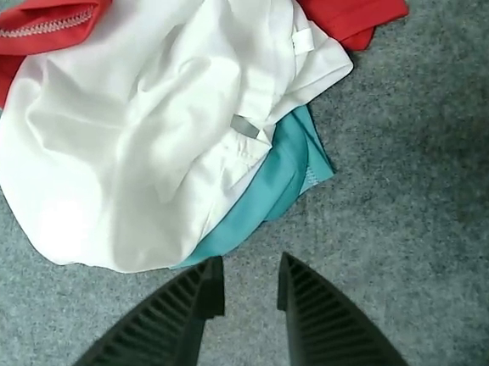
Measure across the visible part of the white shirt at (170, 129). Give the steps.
Actual size ≈ 12.5 cm
Edges: (74, 46), (242, 191)
Apparent size = √((242 - 74)² + (191 - 46)²) = 222 px
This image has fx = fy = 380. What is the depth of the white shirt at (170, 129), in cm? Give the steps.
Distance = focal length × actual size / apparent size = 380 × 12.5 / 222 = 21.4 cm
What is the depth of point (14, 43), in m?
0.181
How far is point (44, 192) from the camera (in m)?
0.206
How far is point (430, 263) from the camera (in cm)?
25.2
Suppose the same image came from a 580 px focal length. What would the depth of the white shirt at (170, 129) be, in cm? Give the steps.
Distance = focal length × actual size / apparent size = 580 × 12.5 / 222 = 32.7 cm
